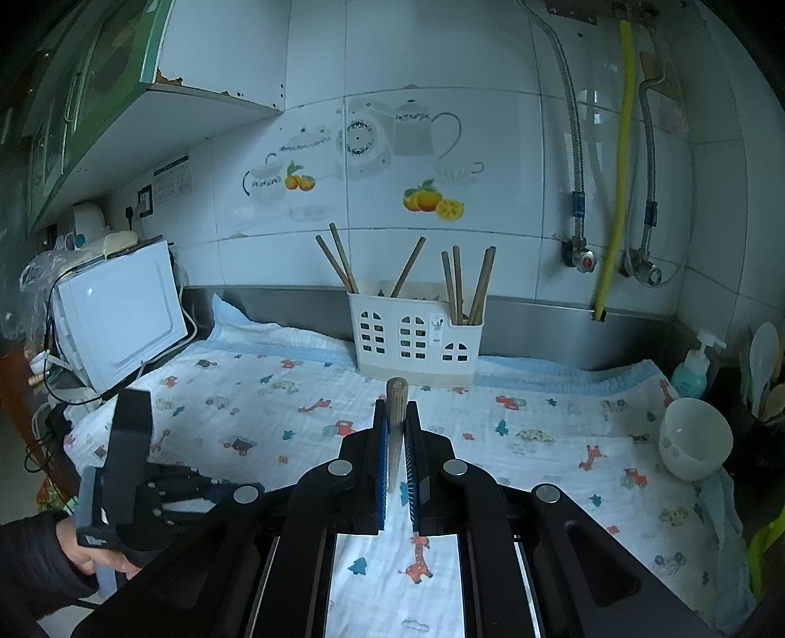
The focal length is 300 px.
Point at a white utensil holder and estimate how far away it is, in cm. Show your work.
Pixel: (410, 339)
Endpoints: (353, 330), (481, 337)
Size in pixels = √((481 − 353)² + (337 − 330)²) = 128 px
Physical size ≈ 18.9 cm
Depth = focal length × physical size / size in pixels = 300 × 18.9 / 128 = 44.3 cm
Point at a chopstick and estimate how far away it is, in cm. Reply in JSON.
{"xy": [475, 317], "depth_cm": 39.3}
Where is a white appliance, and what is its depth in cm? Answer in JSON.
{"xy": [135, 298], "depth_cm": 46.3}
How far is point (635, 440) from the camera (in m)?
0.296
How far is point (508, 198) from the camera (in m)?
0.422
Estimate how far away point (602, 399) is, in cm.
38.8
